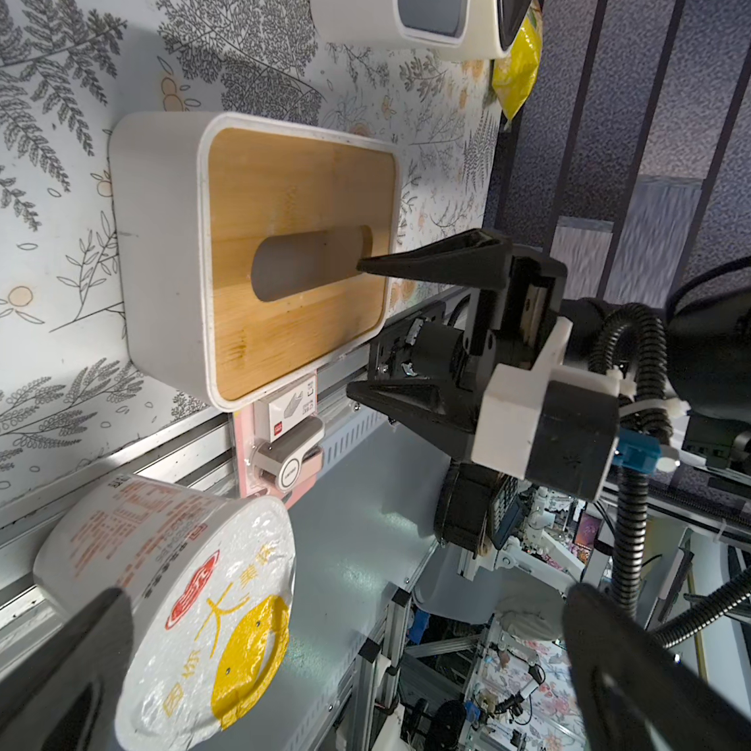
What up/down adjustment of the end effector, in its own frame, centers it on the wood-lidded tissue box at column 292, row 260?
The gripper's vertical error to the wood-lidded tissue box, expressed in its own frame, is 1.0 inches up.

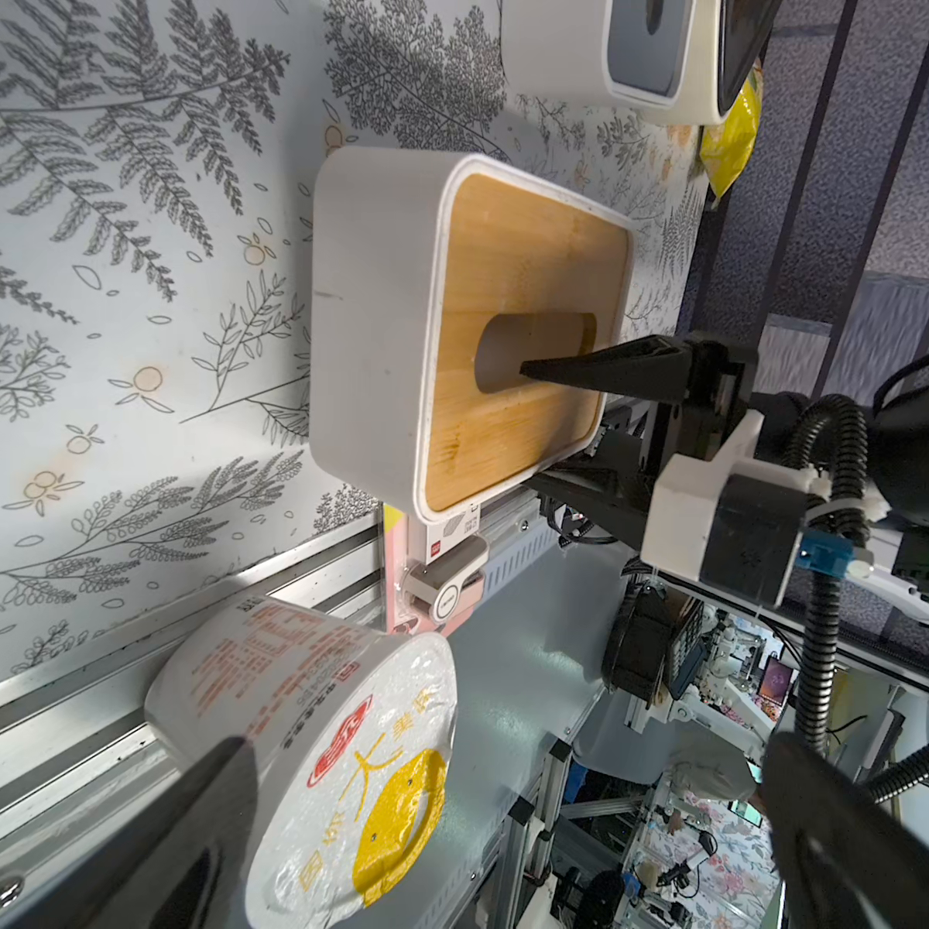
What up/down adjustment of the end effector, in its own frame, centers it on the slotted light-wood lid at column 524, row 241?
The gripper's vertical error to the slotted light-wood lid at column 524, row 241, expressed in its own frame, is 2.7 inches up.

